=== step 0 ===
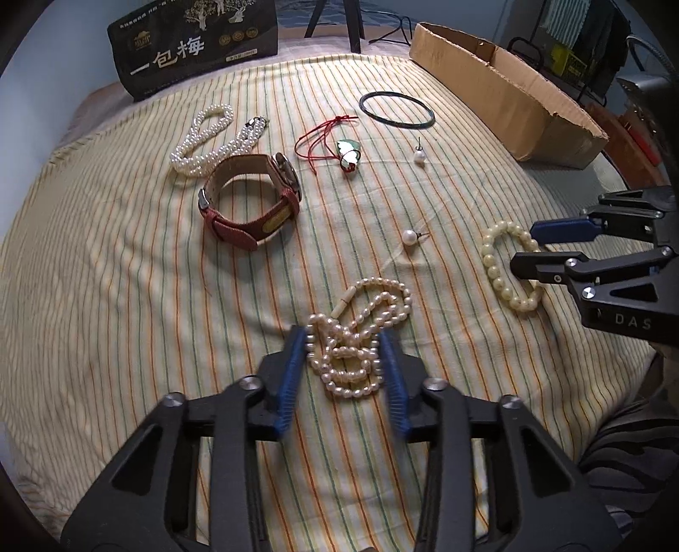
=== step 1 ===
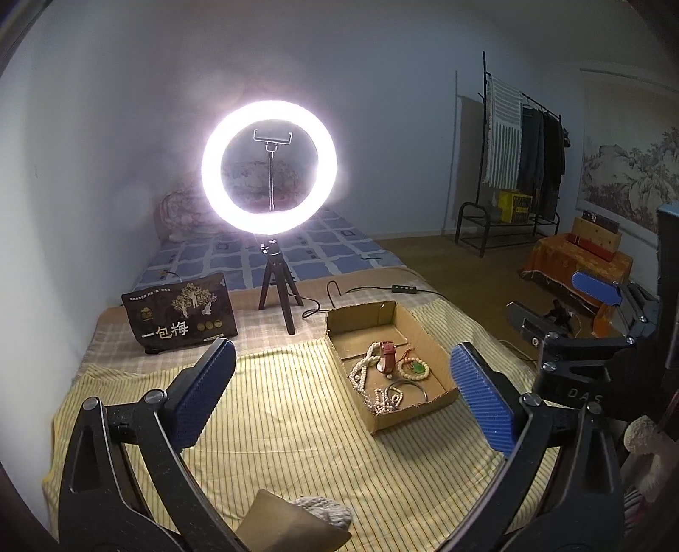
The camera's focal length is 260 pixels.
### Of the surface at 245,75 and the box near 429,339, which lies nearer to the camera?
the box near 429,339

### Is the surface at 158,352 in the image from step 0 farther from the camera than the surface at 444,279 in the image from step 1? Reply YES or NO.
NO

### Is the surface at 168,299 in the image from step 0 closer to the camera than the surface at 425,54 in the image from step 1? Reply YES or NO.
YES

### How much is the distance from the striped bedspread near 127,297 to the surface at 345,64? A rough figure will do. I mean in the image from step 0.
0.33 m

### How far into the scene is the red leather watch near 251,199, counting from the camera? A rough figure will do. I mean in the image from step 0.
0.15 m

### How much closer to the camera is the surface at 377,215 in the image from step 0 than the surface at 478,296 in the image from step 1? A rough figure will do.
1.20 m

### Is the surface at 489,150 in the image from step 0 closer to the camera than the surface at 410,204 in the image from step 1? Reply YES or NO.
YES

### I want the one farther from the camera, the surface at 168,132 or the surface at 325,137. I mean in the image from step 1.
the surface at 168,132

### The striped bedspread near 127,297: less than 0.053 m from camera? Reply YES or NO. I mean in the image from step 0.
NO

